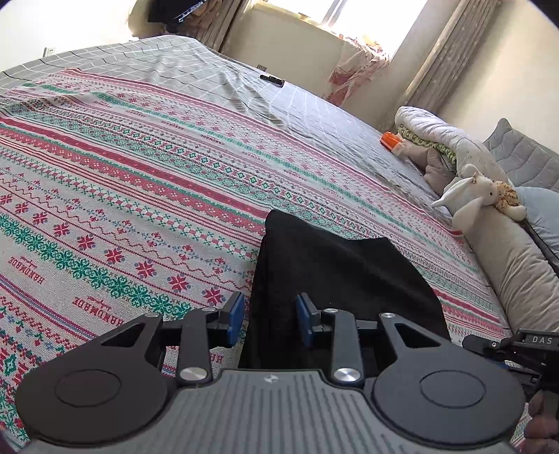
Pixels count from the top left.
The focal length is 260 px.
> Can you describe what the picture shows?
A black gripper is held over a dark piece of clothing on a bed with a patterned cover, with pillows and a soft toy along the right side and curtains behind.
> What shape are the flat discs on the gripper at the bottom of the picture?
Round
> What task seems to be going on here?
Folding or handling clothing
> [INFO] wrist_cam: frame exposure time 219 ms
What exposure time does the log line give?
219 ms
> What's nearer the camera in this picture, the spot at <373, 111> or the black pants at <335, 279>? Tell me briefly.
The closer one is the black pants at <335, 279>.
